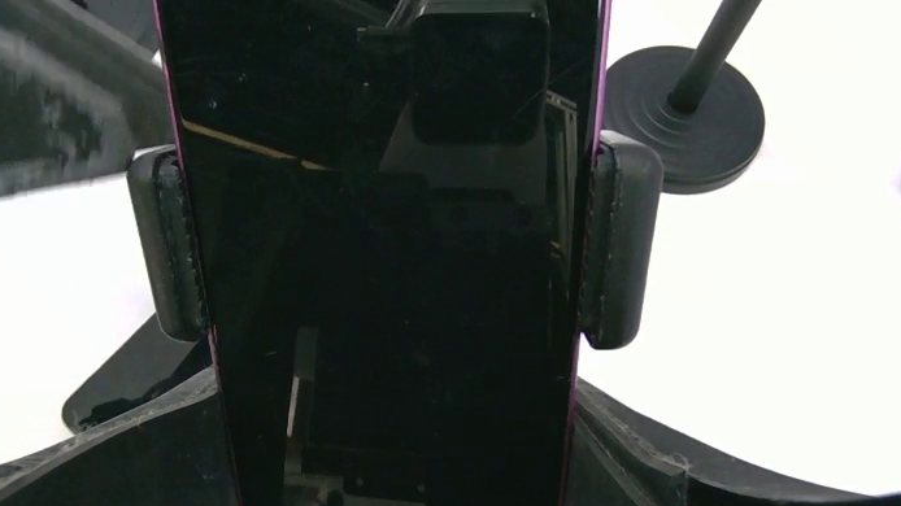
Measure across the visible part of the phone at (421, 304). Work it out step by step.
True size ≈ 6.1 cm
Edges: (207, 304), (577, 304)
Apparent size = 577 − 207 = 370 px
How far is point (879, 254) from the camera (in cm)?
33.7
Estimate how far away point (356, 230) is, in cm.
8.7
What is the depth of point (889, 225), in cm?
34.4
